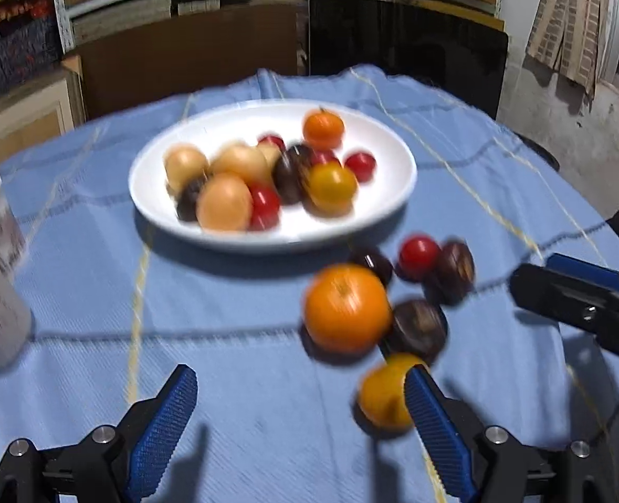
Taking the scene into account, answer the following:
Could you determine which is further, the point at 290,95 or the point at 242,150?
the point at 290,95

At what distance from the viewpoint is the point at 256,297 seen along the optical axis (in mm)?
204

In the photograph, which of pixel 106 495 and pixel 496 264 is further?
pixel 496 264

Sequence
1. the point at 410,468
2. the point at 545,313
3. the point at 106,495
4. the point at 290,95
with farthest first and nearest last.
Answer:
the point at 290,95
the point at 410,468
the point at 545,313
the point at 106,495

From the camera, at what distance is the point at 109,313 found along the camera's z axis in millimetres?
189

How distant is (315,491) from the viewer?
0.405 feet

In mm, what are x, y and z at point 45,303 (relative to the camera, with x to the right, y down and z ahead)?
(-208, 35, 190)

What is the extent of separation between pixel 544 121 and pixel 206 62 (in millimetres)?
1517

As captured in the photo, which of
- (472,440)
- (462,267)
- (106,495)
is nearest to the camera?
(106,495)

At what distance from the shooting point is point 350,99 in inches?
18.33

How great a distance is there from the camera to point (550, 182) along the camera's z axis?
13.02 inches

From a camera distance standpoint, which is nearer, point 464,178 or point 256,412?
point 256,412

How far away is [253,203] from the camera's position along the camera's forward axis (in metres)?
0.221

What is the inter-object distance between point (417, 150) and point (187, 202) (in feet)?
0.899

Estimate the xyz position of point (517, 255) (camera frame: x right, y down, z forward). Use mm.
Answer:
(176, -1, 232)

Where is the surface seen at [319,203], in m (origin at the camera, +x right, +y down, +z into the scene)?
(0.008, -0.036, 0.241)

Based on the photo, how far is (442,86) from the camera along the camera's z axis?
1.219 m

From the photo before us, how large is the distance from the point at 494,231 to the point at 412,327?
0.533 ft

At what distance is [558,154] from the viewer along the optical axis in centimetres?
115.2

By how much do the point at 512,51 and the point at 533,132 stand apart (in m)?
0.437

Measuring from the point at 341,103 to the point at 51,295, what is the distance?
44.8cm

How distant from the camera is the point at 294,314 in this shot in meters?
0.196

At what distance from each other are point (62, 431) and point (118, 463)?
13.3 centimetres
